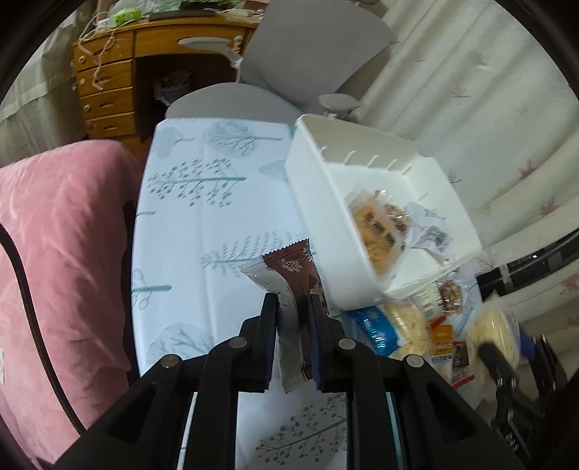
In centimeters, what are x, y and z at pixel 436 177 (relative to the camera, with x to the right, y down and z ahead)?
(30.1, -14.0, 36.8)

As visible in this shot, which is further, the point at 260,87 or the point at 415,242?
the point at 260,87

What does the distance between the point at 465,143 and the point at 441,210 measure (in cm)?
25.0

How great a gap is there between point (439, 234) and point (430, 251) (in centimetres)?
4.4

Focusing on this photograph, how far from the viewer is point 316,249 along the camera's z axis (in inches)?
10.36

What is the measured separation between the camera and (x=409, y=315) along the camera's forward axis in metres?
0.25

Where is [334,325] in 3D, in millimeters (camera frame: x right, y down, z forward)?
(19, 34, 90)

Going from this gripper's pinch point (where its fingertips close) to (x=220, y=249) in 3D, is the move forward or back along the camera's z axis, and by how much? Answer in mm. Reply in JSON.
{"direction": "forward", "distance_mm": 105}

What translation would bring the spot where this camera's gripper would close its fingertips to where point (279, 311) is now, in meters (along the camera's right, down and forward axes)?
(-0.005, -0.001, -0.021)

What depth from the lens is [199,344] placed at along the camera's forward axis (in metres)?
0.19

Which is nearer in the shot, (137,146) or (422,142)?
(422,142)

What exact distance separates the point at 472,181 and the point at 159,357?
68.0 cm

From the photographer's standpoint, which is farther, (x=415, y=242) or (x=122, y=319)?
(x=122, y=319)

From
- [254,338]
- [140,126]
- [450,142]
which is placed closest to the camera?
[254,338]

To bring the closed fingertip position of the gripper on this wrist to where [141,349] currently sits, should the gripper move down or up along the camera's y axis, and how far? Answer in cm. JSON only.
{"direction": "down", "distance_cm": 6.4}

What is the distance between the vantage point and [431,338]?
254 millimetres

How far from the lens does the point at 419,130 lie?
478 mm

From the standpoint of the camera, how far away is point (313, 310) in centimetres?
10.1

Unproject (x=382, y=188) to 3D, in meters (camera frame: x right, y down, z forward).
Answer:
(0.176, -0.107, 0.385)

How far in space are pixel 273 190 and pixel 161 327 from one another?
217 mm

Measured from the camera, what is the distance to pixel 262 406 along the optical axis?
0.18m

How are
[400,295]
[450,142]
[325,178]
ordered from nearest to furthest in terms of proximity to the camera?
[400,295] < [325,178] < [450,142]

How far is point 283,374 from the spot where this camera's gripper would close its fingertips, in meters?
0.04

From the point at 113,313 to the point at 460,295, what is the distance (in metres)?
0.67

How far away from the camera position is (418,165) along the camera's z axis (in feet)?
1.31

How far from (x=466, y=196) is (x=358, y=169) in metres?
0.32

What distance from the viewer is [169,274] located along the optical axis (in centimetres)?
20.4
